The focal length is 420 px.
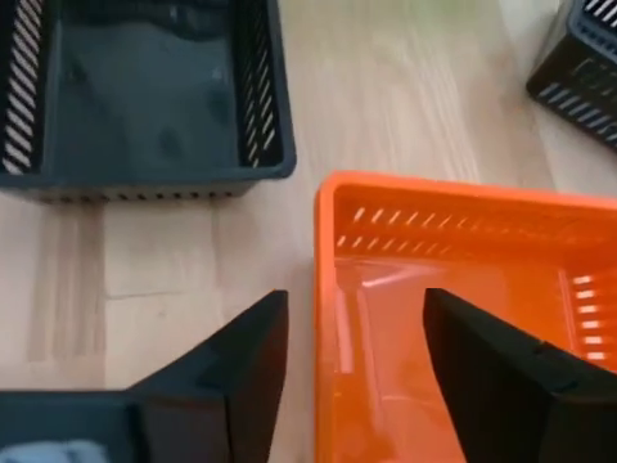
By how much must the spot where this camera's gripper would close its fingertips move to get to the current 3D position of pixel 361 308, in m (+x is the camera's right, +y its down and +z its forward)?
(0.011, 0.014, 0.073)

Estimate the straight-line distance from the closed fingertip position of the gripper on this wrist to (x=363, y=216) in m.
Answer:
0.049

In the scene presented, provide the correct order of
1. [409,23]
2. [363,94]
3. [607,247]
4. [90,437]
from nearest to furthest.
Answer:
[90,437]
[607,247]
[363,94]
[409,23]

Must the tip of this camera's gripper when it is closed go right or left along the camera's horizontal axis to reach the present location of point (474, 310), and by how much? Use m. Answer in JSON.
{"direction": "right", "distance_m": 0.024}

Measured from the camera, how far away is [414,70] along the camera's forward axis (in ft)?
0.756

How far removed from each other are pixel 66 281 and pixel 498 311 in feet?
0.614

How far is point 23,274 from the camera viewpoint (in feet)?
0.529

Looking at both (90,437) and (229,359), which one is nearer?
(90,437)

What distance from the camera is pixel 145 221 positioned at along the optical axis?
0.579 feet

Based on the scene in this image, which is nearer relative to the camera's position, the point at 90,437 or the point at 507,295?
the point at 90,437

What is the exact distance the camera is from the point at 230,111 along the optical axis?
19.6 centimetres

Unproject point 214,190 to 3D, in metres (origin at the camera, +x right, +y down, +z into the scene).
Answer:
(-0.035, -0.015, 0.156)

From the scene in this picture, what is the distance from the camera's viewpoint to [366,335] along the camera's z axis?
7.05 inches

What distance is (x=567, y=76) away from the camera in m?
0.216

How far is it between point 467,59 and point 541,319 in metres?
0.149

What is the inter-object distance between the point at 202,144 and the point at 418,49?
0.443 ft

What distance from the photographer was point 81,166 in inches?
6.89

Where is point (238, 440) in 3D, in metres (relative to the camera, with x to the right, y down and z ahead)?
(-0.011, 0.032, 0.064)

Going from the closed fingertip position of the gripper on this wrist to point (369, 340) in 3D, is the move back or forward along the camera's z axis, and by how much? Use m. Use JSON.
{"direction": "forward", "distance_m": 0.070}

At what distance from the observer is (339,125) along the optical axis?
0.690 feet

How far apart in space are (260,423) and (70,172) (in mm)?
145

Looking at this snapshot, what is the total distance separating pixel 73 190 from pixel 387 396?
0.464 ft

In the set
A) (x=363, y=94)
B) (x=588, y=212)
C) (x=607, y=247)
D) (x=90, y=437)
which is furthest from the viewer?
(x=363, y=94)

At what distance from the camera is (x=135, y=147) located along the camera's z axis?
182 mm

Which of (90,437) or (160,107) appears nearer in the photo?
(90,437)

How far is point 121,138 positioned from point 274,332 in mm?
137

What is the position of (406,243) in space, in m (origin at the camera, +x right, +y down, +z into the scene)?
(0.041, 0.005, 0.175)
